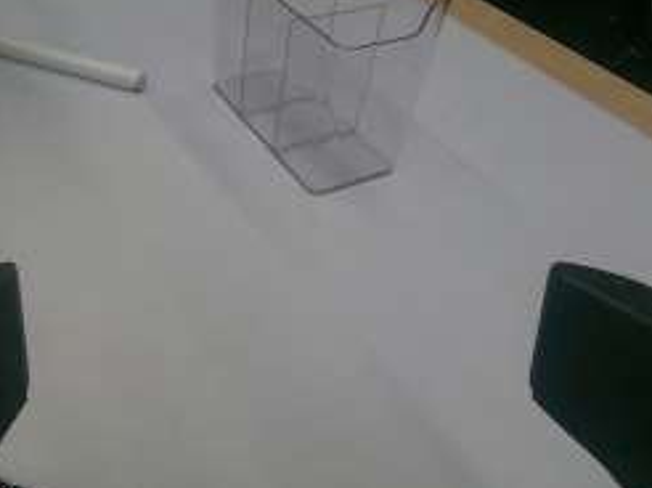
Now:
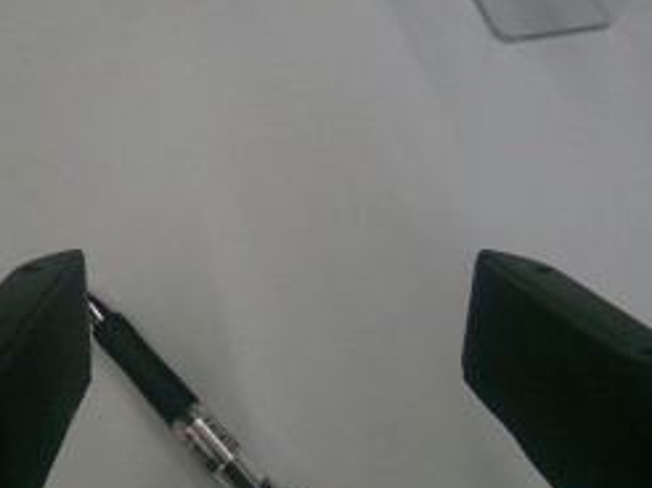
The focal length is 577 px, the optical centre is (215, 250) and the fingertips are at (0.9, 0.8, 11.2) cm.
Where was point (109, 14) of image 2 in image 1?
out of view
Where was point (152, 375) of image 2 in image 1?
out of view
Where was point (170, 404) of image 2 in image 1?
out of view
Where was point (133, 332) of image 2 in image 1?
out of view
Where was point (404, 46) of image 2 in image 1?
[240, 211]
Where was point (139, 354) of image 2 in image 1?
out of view
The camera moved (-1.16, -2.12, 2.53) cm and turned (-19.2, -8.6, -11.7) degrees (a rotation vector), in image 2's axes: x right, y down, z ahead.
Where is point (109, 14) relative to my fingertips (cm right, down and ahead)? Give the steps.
Match in image 1: out of view, so can't triangulate
Depth by eye ≈ 24.5 cm
Right of the camera = (x - centre x) * depth / focal length = (109 - 215) * 24.5 / 577 = -4.5 cm
Down from the camera = (y - centre y) * depth / focal length = (14 - 250) * 24.5 / 577 = -10.0 cm
From the fingertips = (right, down, depth) - fingertips = (-4.5, -10.0, 24.5) - (0.9, 0.8, 11.2) = (-5.4, -10.8, 13.3) cm
Between the fingers? no
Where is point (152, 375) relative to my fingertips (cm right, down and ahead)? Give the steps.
Match in image 1: out of view, so can't triangulate
Depth by eye ≈ 17.4 cm
Right of the camera = (x - centre x) * depth / focal length = (152 - 215) * 17.4 / 577 = -1.9 cm
Down from the camera = (y - centre y) * depth / focal length = (375 - 250) * 17.4 / 577 = 3.8 cm
From the fingertips = (right, down, depth) - fingertips = (-1.9, 3.8, 17.4) - (0.9, 0.8, 11.2) = (-2.8, 3.0, 6.2) cm
Between the fingers? no
